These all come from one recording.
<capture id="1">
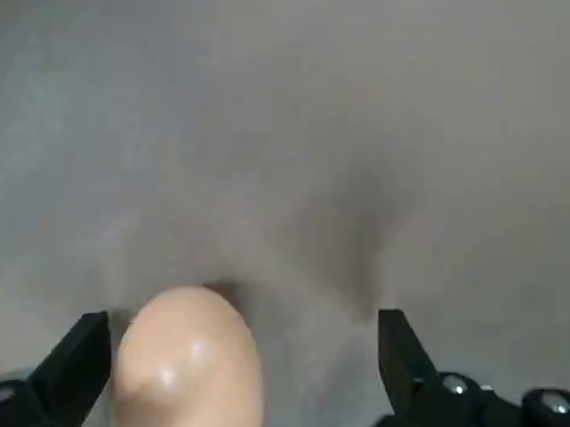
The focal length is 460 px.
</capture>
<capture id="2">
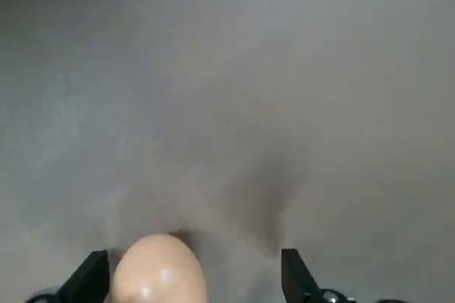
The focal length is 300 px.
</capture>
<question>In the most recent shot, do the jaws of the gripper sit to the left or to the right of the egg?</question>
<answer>right</answer>
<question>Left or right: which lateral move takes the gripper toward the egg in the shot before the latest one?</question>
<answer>left</answer>
